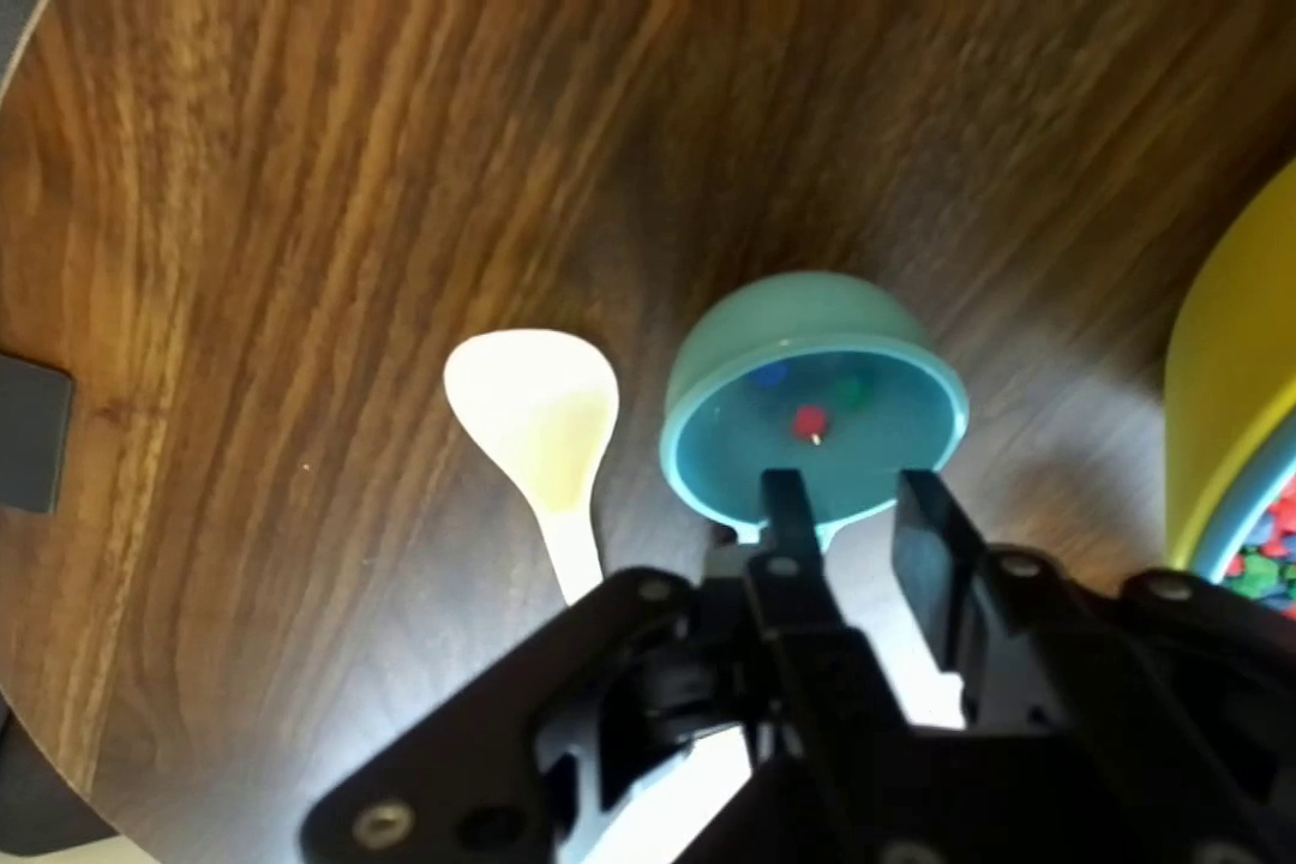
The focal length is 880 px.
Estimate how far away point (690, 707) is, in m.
0.120
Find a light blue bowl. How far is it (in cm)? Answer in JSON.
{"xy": [817, 322], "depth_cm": 16.0}
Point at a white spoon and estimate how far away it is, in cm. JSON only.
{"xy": [529, 379], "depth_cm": 19.5}
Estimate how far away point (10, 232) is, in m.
0.170
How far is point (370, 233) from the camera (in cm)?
17.6
